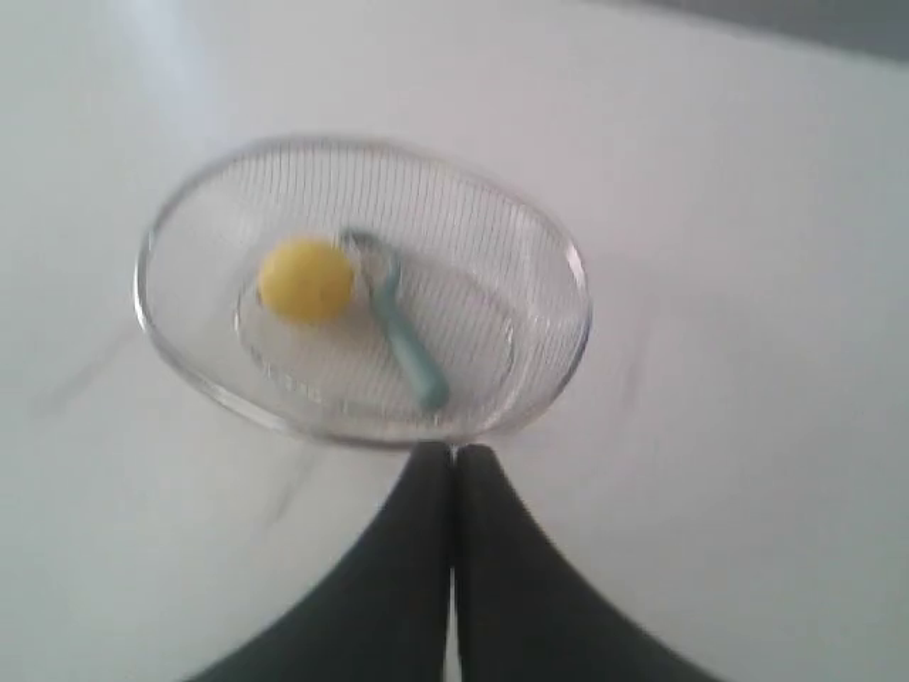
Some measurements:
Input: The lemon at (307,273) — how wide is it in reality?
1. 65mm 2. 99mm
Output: 1
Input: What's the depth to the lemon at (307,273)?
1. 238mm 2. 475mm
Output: 2
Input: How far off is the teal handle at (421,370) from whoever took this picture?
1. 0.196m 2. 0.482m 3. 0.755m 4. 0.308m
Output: 2
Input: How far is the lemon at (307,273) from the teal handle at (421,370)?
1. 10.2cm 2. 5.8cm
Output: 1
